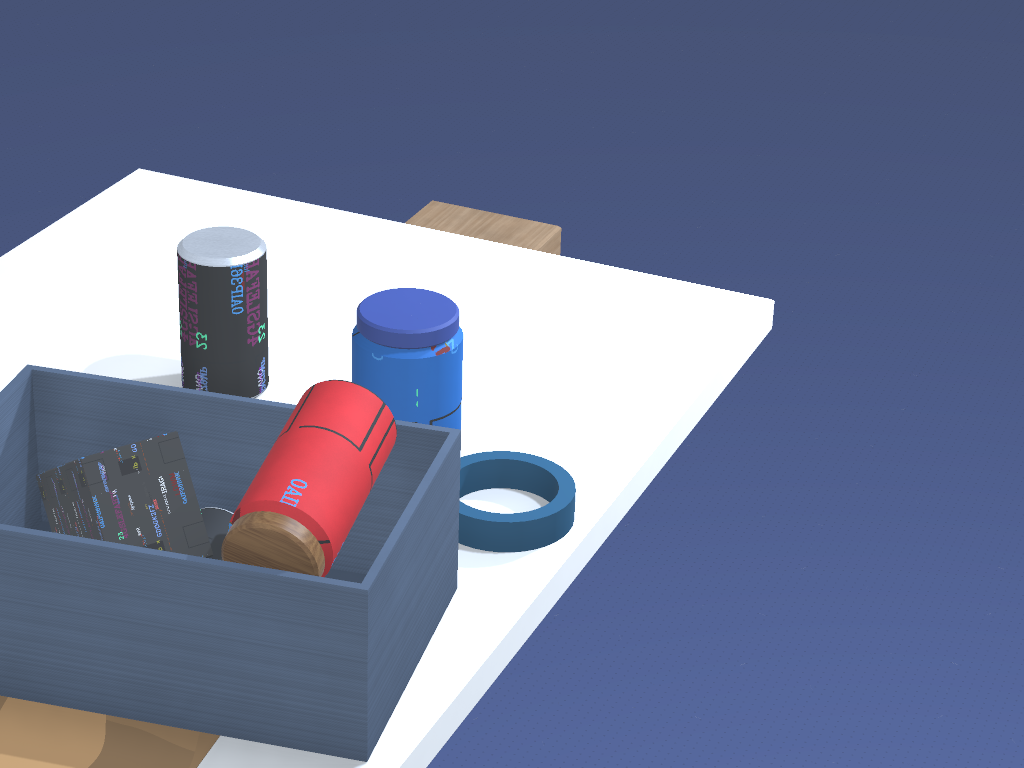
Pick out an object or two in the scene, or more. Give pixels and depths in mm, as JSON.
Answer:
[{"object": "jar", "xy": [411, 354], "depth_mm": 1654}]

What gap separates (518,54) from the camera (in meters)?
5.01

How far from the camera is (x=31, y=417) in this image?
1589mm

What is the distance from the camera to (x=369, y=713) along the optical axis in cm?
139.4

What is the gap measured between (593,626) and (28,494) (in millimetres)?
1552

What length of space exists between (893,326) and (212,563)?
2655 millimetres

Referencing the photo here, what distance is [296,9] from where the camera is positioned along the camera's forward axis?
205.57 inches

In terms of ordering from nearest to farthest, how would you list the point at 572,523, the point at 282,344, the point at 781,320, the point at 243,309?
the point at 572,523, the point at 243,309, the point at 282,344, the point at 781,320

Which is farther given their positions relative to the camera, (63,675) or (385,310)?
(385,310)

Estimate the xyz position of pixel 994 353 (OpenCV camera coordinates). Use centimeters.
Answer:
(77.5, -4.9, 381.8)

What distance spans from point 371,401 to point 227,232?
1.177 feet

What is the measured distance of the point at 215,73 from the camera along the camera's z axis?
4.85 m

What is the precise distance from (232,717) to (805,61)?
379.9cm

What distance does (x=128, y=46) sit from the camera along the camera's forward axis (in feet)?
16.32

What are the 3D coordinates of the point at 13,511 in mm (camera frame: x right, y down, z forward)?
(-332, 85, 1582)

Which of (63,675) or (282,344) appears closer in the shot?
(63,675)

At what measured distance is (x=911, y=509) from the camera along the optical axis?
3367 mm

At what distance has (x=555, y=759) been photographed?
9.242ft
